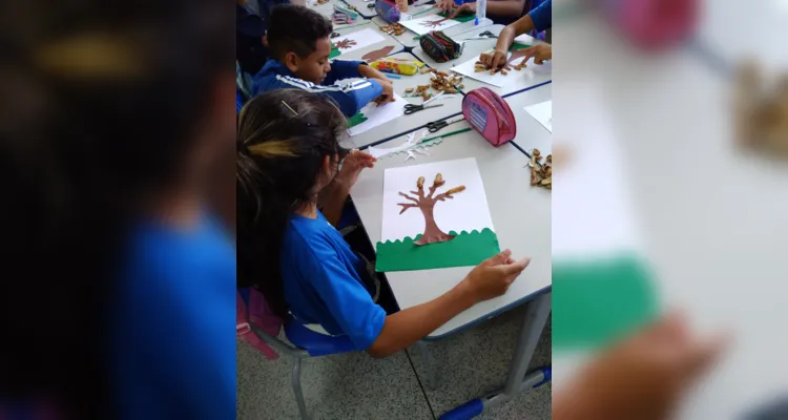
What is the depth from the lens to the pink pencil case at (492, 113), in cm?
122.8
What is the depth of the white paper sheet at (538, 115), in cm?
131.7
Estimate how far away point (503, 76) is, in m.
1.58
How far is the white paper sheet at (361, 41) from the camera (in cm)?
209.4
